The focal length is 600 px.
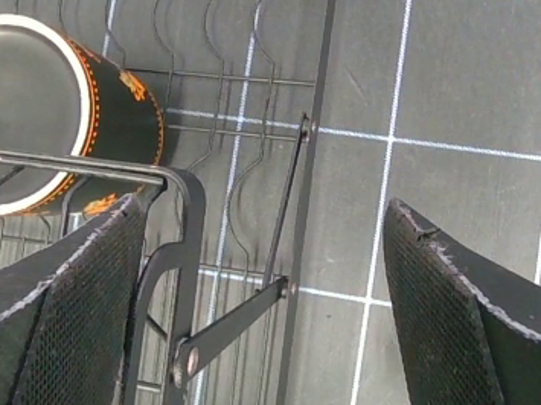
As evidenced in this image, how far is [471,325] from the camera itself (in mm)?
90

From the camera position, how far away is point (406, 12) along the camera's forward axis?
396mm

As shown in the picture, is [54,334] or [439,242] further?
[439,242]

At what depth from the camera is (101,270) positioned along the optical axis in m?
0.118

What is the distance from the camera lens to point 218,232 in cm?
41.7

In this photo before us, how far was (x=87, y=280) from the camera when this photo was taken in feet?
0.360

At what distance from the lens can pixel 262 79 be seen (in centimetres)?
40.4

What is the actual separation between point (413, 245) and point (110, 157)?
0.232m

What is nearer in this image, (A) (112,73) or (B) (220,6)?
(A) (112,73)

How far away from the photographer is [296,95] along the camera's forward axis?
408 mm

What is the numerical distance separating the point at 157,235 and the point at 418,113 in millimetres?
199

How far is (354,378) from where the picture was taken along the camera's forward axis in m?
0.405

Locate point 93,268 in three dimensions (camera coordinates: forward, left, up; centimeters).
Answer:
(11.3, 3.3, -1.2)

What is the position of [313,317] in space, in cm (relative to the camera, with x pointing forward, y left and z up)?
(40.8, -2.8, -7.6)

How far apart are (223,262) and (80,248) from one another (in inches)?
12.14

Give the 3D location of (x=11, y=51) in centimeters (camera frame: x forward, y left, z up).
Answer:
(29.3, 13.1, 7.6)

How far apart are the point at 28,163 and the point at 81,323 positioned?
0.081 metres

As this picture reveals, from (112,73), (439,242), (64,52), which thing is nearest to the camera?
(439,242)

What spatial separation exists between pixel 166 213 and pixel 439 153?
192 mm

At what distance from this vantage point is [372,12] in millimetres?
399

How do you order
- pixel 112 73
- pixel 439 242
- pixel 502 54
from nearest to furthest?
1. pixel 439 242
2. pixel 112 73
3. pixel 502 54

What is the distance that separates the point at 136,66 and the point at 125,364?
31.4 centimetres
